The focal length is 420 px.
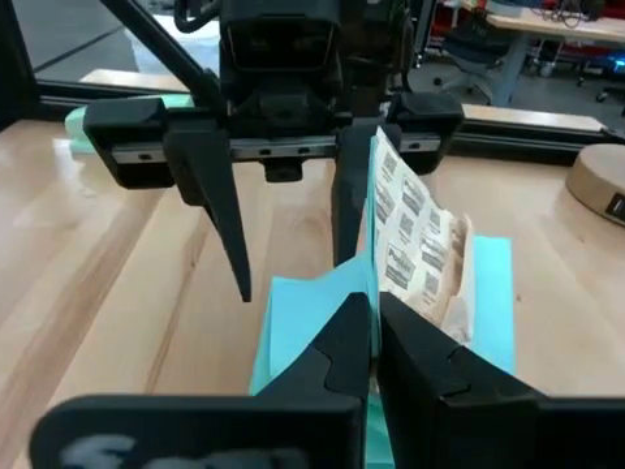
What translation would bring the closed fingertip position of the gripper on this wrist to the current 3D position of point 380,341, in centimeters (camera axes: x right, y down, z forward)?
(0.0, 0.4, -2.0)

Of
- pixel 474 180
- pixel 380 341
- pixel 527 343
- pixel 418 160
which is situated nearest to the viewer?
pixel 380 341

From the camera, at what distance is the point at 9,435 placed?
191mm

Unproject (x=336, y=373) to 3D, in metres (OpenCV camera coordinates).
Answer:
(0.004, 0.021, 0.064)

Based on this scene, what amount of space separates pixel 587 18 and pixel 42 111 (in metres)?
2.67

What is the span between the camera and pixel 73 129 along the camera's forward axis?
39.1 centimetres

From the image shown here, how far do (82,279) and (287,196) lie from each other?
0.561 ft

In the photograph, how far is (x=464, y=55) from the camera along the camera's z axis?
283.0cm

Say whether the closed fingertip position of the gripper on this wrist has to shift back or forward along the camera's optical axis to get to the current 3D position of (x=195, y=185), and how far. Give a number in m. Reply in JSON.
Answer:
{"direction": "forward", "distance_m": 0.095}

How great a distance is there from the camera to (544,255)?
331mm

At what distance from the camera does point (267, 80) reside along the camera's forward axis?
209mm

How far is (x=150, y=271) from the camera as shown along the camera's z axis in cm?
28.2

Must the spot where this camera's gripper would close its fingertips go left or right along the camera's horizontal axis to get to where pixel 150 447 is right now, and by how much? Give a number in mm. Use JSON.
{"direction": "left", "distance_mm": 29}

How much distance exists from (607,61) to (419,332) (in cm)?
434.1

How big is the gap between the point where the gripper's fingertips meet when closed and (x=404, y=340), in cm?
3.2

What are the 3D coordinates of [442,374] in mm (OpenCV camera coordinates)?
(20, 21, 63)

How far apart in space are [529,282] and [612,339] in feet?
0.20

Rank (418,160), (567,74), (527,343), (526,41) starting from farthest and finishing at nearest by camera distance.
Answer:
(567,74)
(526,41)
(527,343)
(418,160)

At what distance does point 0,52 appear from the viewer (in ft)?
1.34

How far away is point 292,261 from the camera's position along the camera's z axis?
0.992ft

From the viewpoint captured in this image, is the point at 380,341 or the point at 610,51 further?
the point at 610,51

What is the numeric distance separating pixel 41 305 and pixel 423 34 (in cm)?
411.0

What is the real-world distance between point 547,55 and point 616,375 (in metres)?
4.14

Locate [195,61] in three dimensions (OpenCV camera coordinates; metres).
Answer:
(-0.116, -0.172, 0.424)

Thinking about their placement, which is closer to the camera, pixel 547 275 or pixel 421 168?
pixel 421 168

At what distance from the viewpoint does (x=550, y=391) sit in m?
0.23

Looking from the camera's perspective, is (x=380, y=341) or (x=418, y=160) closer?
(x=380, y=341)
